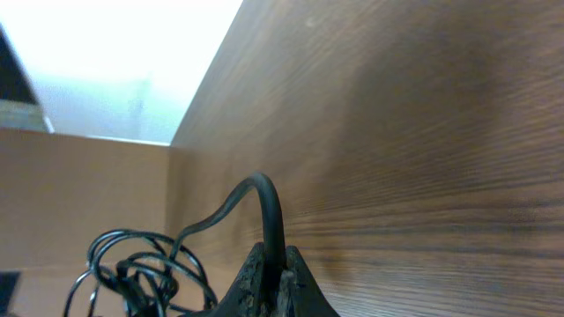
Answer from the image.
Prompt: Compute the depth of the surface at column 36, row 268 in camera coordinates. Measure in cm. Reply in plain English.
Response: The surface at column 36, row 268 lies at roughly 80.8 cm from the camera.

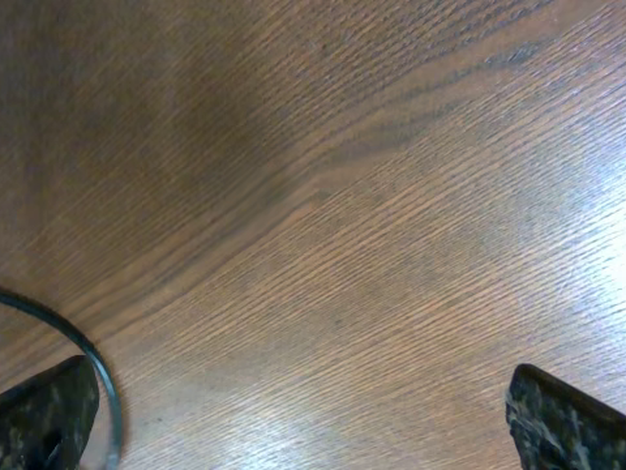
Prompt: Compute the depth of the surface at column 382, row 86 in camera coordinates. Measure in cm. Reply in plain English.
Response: The surface at column 382, row 86 lies at roughly 17.0 cm from the camera.

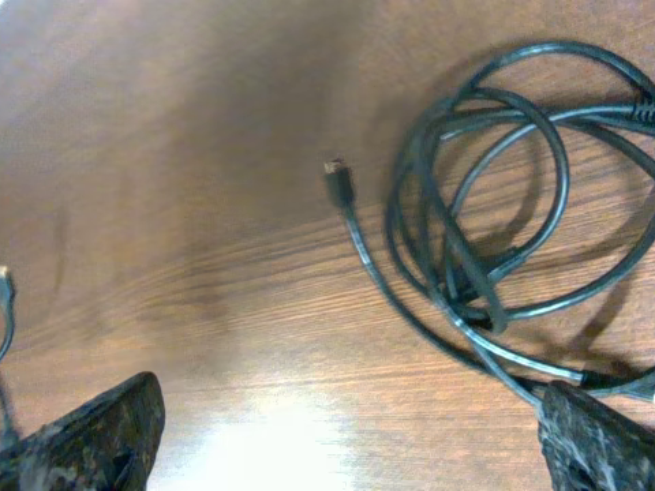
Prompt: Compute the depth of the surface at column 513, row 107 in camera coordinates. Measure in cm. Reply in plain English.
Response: The surface at column 513, row 107 lies at roughly 21.4 cm from the camera.

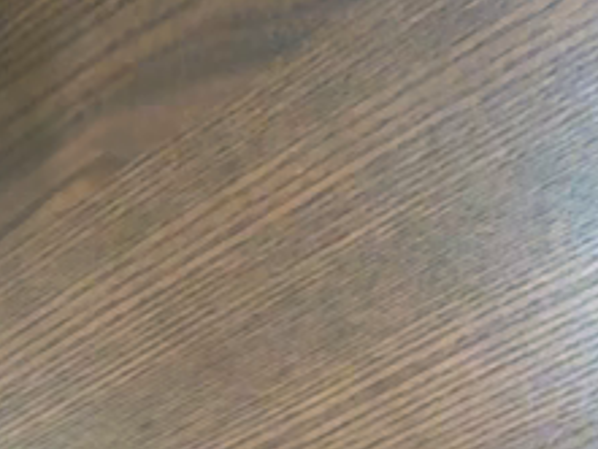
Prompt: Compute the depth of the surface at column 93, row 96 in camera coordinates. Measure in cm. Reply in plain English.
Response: The surface at column 93, row 96 lies at roughly 17.9 cm from the camera.

